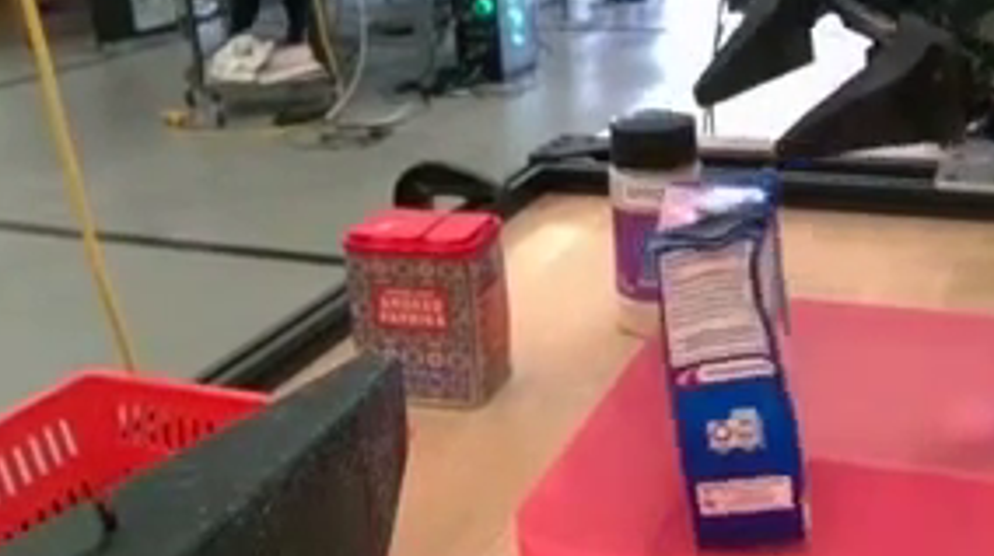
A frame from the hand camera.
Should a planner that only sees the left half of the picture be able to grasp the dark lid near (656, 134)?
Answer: no
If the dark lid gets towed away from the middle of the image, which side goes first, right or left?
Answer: right
